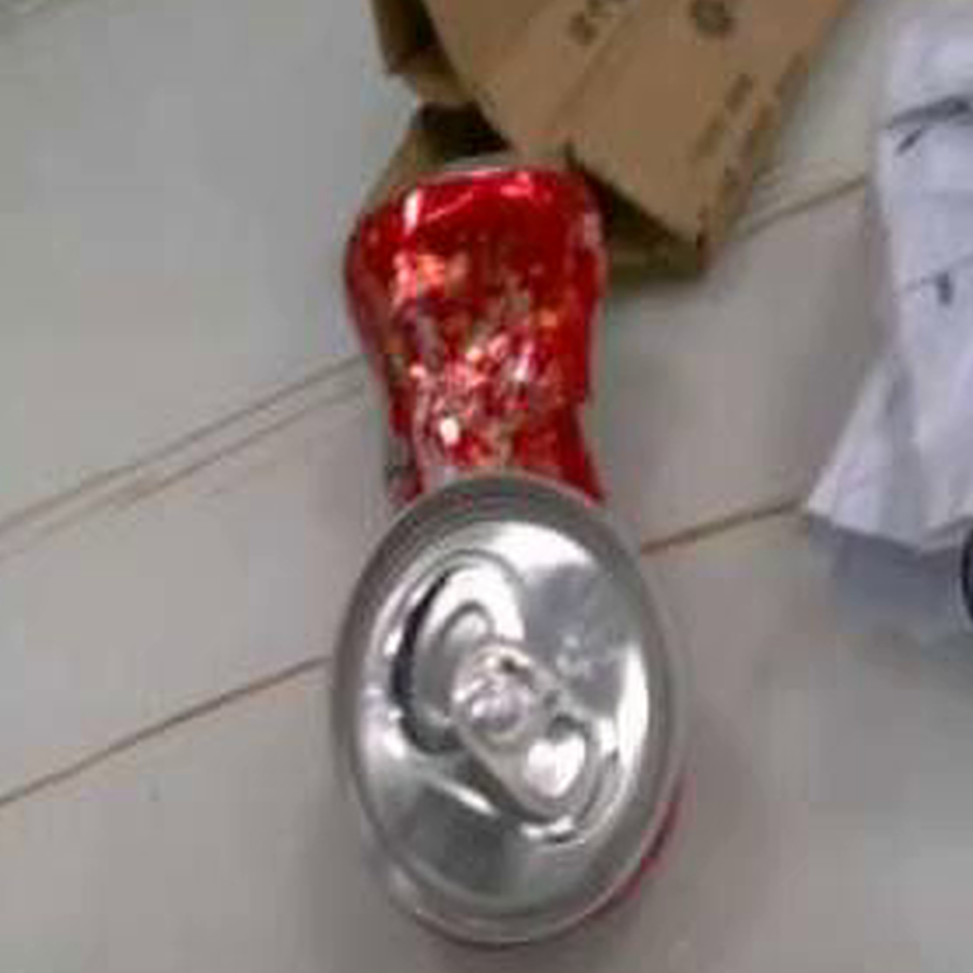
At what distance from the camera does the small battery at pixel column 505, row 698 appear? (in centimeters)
Roughly 17.5 cm from the viewpoint.
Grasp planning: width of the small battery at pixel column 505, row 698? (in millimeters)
Around 53 mm across.
